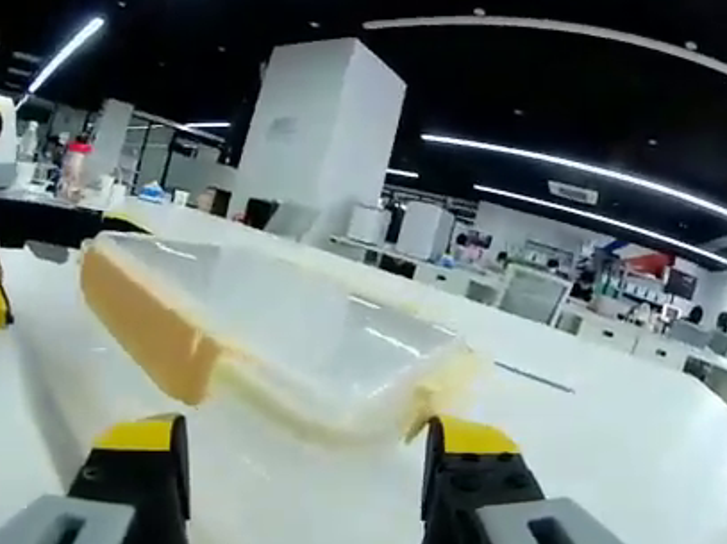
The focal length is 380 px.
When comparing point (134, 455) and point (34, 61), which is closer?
point (134, 455)

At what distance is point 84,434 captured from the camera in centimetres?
12.7

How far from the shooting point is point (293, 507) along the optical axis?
0.140 meters

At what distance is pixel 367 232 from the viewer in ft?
9.647

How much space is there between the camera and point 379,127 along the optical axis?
3492mm

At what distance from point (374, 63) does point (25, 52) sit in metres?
5.334

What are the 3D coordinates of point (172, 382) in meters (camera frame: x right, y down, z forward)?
(-0.059, 0.036, 0.104)

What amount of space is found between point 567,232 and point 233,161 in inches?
199.32

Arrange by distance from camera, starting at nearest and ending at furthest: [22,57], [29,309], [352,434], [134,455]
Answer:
[134,455] → [352,434] → [29,309] → [22,57]

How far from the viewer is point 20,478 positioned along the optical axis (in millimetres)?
81

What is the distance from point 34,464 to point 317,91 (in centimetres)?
340.8

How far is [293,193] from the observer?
122.23 inches

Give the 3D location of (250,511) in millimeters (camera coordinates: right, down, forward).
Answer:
(-43, 101, 129)

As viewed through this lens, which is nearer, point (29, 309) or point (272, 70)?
point (29, 309)

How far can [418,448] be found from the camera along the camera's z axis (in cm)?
22.1

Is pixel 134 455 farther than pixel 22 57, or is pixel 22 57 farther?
pixel 22 57

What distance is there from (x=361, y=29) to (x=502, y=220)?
3470mm

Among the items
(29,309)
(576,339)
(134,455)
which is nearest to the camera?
(134,455)

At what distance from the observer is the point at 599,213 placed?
517.6cm

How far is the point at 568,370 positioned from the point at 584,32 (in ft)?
8.617

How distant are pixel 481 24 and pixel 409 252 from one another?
5.994 ft

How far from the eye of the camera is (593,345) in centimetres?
84.0

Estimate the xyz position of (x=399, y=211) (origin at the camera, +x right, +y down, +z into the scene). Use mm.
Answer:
(298, -491, 3054)
